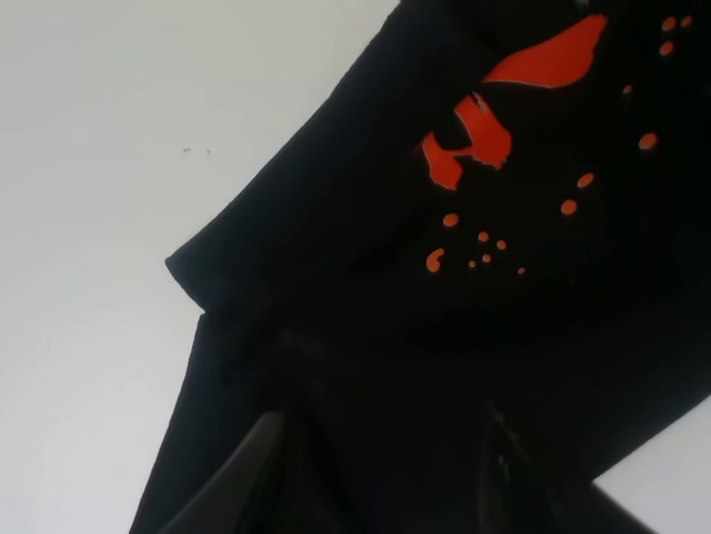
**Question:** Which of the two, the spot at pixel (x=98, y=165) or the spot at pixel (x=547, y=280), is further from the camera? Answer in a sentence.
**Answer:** The spot at pixel (x=98, y=165) sits farther back.

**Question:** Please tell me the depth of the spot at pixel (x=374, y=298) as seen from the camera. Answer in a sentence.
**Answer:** It's about 24.4 centimeters away.

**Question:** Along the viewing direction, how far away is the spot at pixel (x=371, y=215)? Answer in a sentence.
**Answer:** The spot at pixel (x=371, y=215) sits about 23.8 centimeters away.

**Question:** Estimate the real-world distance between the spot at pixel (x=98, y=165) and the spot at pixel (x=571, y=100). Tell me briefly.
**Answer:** About 18.1 centimeters.

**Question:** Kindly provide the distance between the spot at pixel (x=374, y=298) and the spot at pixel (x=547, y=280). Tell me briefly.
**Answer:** 6.0 centimeters

